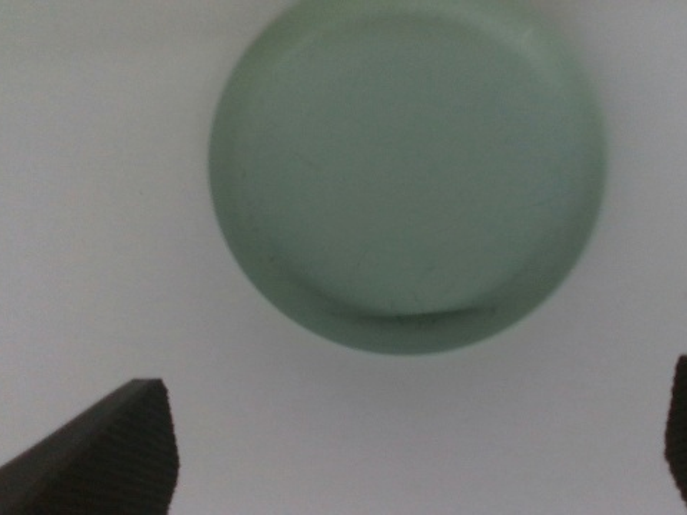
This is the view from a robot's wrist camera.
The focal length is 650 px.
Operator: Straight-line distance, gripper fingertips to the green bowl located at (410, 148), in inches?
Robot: 8.6 inches.
